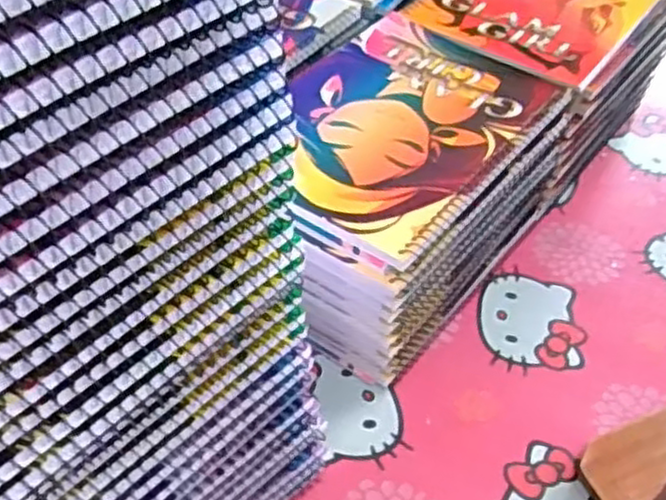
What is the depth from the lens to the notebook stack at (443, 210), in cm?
51.9
